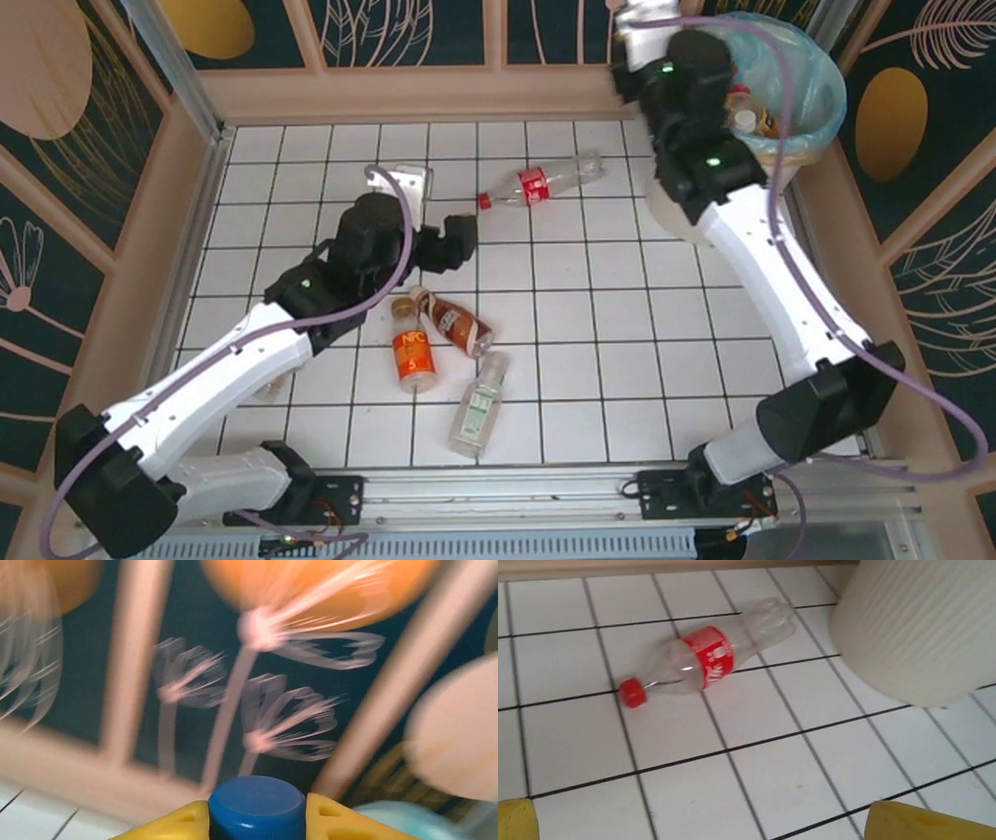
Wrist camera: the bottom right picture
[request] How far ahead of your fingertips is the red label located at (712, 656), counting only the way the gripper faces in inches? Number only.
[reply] 12.5
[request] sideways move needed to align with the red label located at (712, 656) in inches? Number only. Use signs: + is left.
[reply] -0.6
